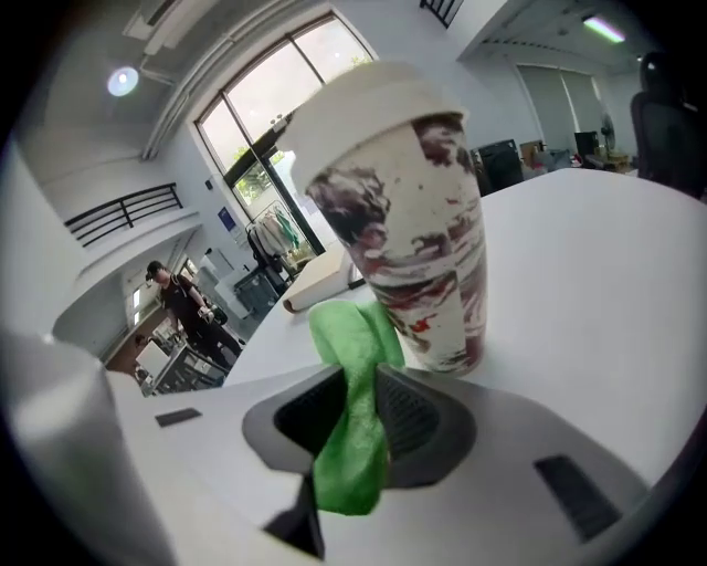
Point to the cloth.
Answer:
(352, 438)

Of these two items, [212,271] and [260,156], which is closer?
[260,156]

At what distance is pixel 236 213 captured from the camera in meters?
2.70

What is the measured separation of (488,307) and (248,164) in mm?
3938

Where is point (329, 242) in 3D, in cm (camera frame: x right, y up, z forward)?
(-62.9, 77.9, 330.4)

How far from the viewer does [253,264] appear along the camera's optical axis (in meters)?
3.24

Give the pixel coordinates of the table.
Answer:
[597, 265]

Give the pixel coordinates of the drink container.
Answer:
[415, 232]

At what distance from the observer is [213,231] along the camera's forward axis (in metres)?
2.87

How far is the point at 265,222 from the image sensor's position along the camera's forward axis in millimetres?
2601

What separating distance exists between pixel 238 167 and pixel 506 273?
409.6 cm

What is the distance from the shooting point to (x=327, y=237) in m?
3.24

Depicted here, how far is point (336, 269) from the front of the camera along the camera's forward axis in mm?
331

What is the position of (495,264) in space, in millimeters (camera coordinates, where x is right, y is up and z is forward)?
(186, 22, 193)

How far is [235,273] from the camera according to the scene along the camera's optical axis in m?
3.35

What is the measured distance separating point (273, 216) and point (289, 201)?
1.505 feet

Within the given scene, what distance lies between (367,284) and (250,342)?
0.34m

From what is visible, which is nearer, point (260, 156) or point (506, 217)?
point (506, 217)

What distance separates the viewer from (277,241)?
272.2 cm

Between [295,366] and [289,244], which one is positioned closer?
[295,366]
